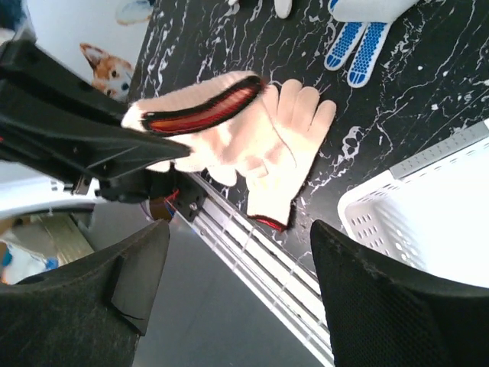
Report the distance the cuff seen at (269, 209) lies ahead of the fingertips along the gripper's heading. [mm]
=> 185 millimetres
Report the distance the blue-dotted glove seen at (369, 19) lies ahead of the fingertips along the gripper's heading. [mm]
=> 306 millimetres
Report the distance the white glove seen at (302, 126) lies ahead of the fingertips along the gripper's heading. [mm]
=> 256 millimetres
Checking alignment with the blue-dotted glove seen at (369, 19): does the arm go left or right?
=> right
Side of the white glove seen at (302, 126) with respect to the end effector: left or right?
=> right
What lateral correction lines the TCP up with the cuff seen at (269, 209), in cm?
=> right by 3.8 centimetres
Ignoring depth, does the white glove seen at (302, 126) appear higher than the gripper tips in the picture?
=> yes
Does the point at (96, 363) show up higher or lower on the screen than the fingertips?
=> lower
